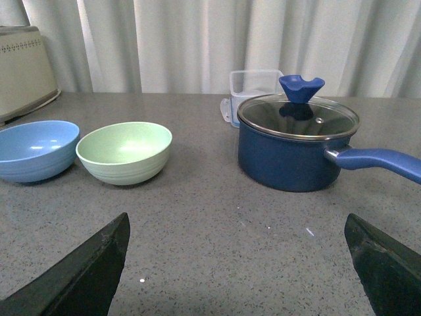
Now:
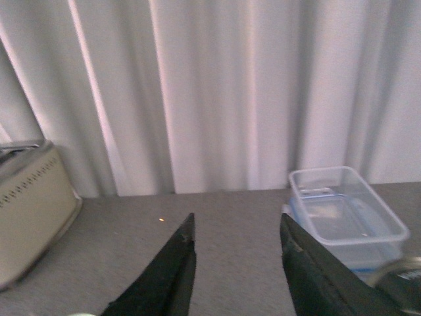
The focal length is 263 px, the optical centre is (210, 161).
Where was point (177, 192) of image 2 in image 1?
[142, 91]
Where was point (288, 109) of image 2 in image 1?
[234, 19]
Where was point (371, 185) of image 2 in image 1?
hidden
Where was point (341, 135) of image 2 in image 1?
[275, 46]
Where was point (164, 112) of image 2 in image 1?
[134, 14]
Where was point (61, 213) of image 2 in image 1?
[42, 88]
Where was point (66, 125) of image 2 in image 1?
[50, 17]
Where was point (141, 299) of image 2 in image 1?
on the gripper
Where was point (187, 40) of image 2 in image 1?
out of view
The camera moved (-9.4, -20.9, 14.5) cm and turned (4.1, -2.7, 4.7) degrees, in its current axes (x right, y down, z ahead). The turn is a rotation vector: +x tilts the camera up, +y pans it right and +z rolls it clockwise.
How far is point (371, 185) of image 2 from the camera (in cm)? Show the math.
In image 1: hidden, so can't triangulate
Estimated depth ~ 57.8 cm
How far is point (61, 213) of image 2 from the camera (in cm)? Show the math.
In image 1: (42, 88)
Lens distortion: small
With the camera's turn undone = (42, 88) rotated by (-4.1, 2.7, -4.7) degrees = (57, 122)
Shift in y = 122 - 213 = -91 px
Pixels from centre = 122 - 161 = -39 px
Depth = (focal length * move down - pixels from centre * move ahead) / shift = (263 * (-20.9) - (-39) * 14.5) / (-91) = (-5496.7 - (-565.5)) / (-91) = -4931.2 / (-91) = 54.2 cm
